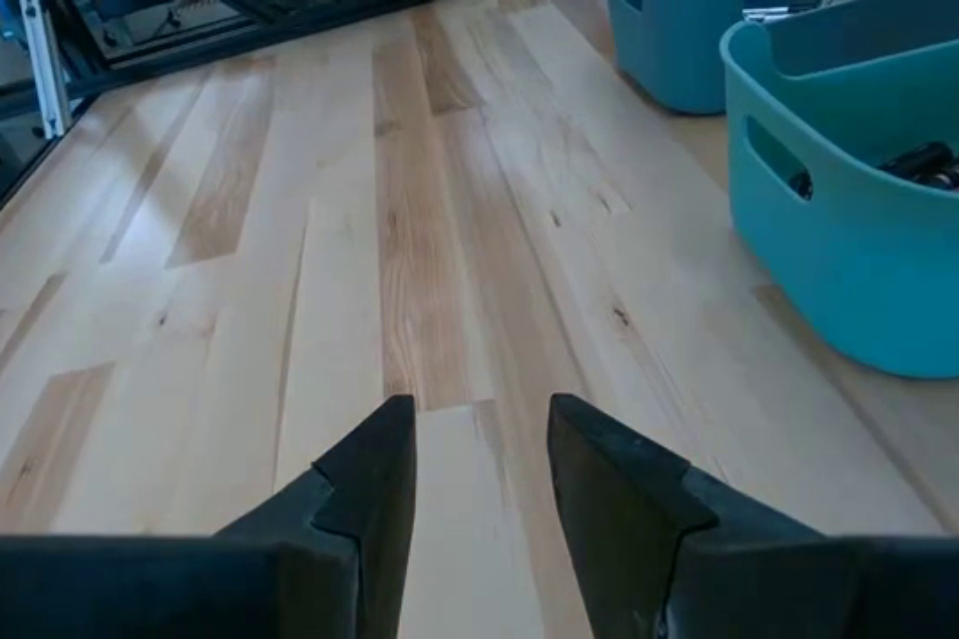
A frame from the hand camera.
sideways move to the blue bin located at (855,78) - 0.170 meters right
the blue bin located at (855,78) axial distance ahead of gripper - 0.166 meters
